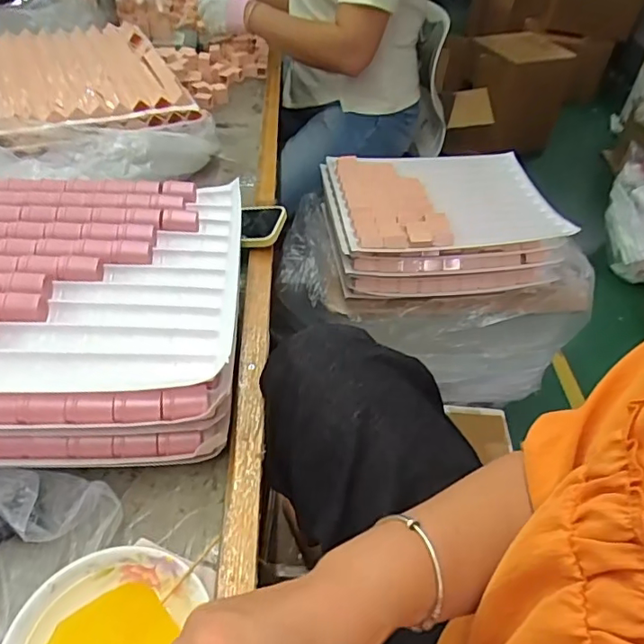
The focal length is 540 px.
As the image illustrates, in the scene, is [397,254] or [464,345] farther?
[464,345]

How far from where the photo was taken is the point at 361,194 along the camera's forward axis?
96.6cm

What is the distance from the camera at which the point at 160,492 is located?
46.3cm

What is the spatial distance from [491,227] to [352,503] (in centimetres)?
65.1

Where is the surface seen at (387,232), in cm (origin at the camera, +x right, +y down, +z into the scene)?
(10.9, -15.0, 89.8)

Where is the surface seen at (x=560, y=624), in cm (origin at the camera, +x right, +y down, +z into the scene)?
(10.5, 13.3, 23.6)

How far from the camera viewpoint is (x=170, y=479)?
47.1 centimetres

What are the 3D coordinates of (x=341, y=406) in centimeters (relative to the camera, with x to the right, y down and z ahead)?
(1.6, 7.1, 45.2)

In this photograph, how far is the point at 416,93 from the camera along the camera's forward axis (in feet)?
4.532

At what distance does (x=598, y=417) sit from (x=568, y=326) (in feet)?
2.759

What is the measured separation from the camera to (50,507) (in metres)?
0.436

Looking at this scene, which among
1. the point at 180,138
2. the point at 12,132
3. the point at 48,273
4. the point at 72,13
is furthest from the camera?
the point at 72,13

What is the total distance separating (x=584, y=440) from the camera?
31.0 centimetres

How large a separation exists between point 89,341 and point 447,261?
65.5cm

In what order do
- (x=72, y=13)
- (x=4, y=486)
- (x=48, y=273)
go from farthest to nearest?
(x=72, y=13), (x=48, y=273), (x=4, y=486)

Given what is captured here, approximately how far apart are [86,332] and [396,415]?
264 millimetres

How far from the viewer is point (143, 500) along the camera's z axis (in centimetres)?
45.7

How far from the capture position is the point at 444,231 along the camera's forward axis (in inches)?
35.71

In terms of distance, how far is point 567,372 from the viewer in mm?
1691

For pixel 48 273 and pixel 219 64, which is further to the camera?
pixel 219 64

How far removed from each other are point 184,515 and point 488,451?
0.632 meters

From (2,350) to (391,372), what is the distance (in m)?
0.318
